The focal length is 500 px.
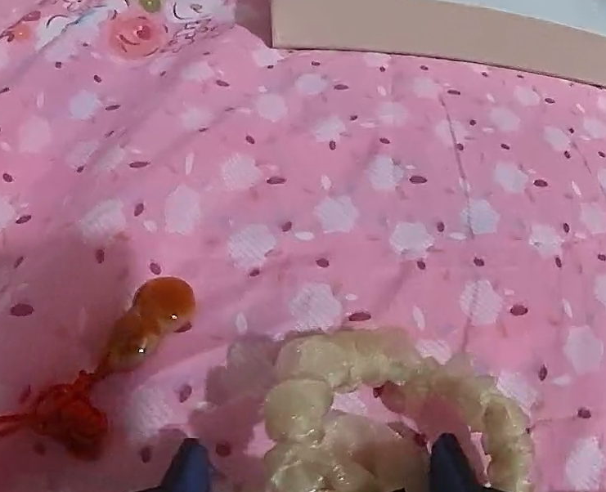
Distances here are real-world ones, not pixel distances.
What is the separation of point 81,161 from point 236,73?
0.079 metres

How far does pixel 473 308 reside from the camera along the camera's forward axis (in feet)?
0.492

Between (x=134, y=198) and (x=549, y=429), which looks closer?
(x=549, y=429)

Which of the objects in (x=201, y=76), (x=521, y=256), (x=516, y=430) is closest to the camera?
(x=516, y=430)

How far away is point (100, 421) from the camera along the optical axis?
4.67 inches

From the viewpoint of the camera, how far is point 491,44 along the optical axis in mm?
229

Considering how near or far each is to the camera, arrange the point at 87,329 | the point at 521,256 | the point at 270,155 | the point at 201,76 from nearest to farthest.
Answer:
the point at 87,329 → the point at 521,256 → the point at 270,155 → the point at 201,76

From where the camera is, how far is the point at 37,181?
0.572ft

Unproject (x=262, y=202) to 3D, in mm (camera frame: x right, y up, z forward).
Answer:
(-14, 15, 172)

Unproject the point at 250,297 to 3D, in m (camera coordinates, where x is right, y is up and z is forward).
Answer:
(-0.015, -0.015, 0.149)

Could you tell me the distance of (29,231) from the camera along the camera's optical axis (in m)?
0.160

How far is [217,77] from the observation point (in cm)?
21.3

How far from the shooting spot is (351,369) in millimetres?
127

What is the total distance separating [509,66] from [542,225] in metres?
0.110

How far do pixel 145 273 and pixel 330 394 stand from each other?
6.9 centimetres

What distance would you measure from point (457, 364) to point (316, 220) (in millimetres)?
65

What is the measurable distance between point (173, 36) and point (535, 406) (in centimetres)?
23.3

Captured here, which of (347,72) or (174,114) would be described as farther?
(347,72)

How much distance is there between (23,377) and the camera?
127 millimetres

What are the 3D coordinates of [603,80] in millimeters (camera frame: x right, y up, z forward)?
(163, 98, 236)

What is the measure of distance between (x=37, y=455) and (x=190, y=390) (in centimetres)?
4.8

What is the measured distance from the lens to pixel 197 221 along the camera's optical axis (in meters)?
0.165

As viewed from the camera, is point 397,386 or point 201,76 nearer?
point 397,386
